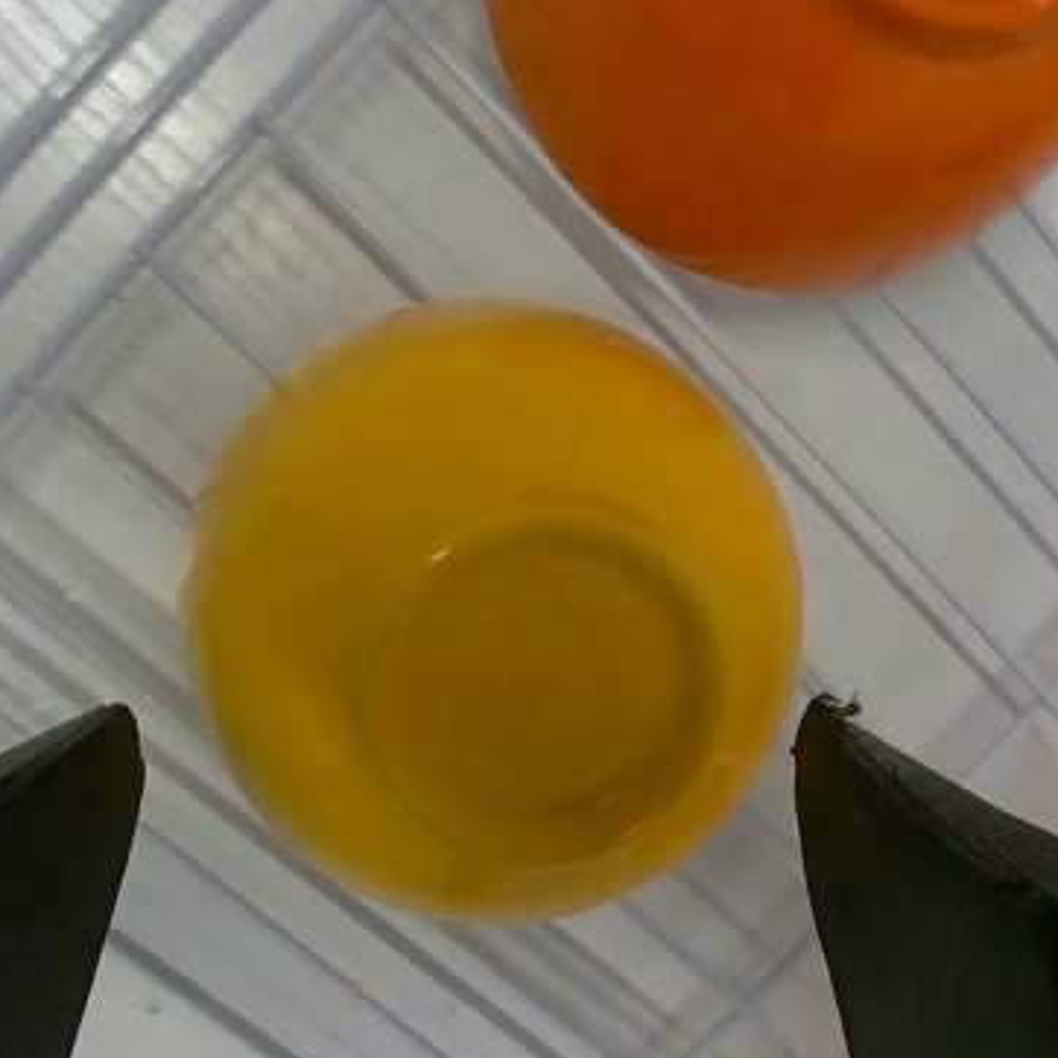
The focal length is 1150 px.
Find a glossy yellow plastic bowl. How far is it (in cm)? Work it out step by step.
Location: (495, 600)
Edges: (279, 826), (707, 398)
Apparent size = √((707 - 279)² + (826 - 398)²) = 605 px
Real size ≈ 9.1 cm
Distance = focal length × real size / apparent size = 1150 × 9.1 / 605 = 17.3 cm
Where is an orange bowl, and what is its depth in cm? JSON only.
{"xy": [793, 92], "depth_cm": 16.1}
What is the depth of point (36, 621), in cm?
22.1
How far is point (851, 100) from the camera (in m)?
0.161
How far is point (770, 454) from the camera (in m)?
0.240
